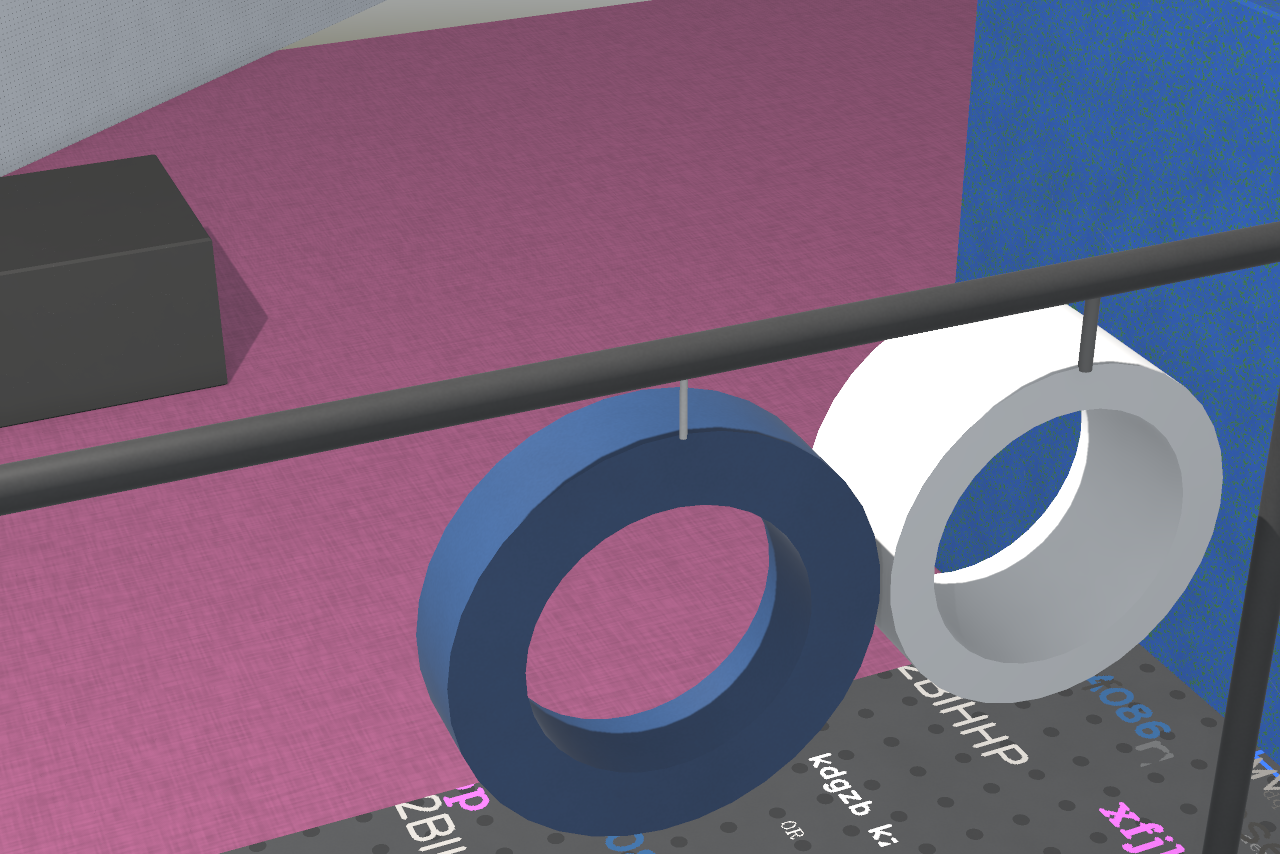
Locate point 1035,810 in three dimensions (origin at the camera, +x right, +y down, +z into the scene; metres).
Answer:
(0.155, 0.151, 0.808)

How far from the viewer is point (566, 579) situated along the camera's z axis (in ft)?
8.847

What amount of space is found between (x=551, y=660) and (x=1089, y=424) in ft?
6.520

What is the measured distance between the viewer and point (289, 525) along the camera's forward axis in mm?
2817

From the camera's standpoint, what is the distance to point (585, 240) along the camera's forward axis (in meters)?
3.672

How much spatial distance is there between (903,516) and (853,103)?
386.6 centimetres

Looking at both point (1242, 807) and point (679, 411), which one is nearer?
point (679, 411)

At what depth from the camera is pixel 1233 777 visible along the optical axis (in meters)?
0.604

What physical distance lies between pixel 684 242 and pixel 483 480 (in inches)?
125.89

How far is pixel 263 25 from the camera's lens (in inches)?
178.92

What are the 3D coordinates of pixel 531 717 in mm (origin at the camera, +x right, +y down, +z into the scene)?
(-26, 70, 494)

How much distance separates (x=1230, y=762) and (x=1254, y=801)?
228 millimetres

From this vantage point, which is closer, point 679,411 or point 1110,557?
point 679,411

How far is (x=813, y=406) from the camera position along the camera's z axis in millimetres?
3118

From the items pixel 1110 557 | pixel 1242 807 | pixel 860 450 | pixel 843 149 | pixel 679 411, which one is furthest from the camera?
pixel 843 149

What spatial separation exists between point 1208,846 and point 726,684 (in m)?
0.180

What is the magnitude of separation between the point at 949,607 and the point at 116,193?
9.266 feet

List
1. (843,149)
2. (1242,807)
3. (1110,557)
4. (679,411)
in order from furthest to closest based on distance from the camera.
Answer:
(843,149) > (1242,807) > (1110,557) > (679,411)

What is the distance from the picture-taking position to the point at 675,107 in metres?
4.278

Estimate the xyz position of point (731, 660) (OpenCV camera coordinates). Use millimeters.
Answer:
(24, 61, 540)

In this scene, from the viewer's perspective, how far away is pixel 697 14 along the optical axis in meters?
4.836

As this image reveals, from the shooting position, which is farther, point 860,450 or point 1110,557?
point 1110,557

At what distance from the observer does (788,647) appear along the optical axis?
524mm
